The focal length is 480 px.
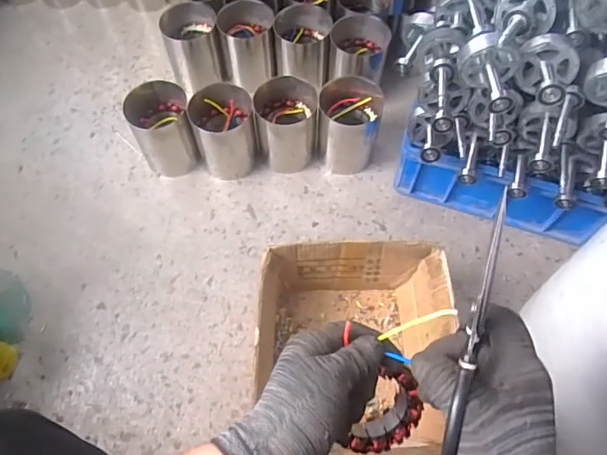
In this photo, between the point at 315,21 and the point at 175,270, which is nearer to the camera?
the point at 175,270

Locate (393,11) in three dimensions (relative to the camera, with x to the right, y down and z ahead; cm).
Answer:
(18.8, -45.4, 99.3)

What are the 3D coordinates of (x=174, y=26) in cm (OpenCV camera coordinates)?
(-28.1, -43.6, 100.8)

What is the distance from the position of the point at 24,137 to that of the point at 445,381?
1.036 meters

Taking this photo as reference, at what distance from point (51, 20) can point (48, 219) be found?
0.604 meters

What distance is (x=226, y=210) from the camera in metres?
0.945

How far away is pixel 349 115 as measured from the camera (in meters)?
0.977

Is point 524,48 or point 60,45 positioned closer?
point 524,48

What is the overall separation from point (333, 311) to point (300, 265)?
0.116 meters

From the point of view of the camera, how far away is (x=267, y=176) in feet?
3.247

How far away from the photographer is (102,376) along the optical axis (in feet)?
2.618

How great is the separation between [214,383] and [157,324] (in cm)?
14.8

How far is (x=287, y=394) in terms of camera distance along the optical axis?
0.332 m

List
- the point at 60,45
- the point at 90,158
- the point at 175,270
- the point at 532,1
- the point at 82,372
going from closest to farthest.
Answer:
1. the point at 532,1
2. the point at 82,372
3. the point at 175,270
4. the point at 90,158
5. the point at 60,45

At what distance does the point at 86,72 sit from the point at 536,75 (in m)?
0.968

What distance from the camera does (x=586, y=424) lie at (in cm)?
55.6

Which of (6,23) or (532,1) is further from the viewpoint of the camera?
(6,23)

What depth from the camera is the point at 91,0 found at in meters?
1.212

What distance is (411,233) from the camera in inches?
37.06

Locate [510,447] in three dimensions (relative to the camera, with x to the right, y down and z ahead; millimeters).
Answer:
(130, 139, 313)

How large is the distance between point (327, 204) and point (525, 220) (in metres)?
0.364

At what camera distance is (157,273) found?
883 millimetres

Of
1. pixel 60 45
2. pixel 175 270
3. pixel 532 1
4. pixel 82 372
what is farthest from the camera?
pixel 60 45
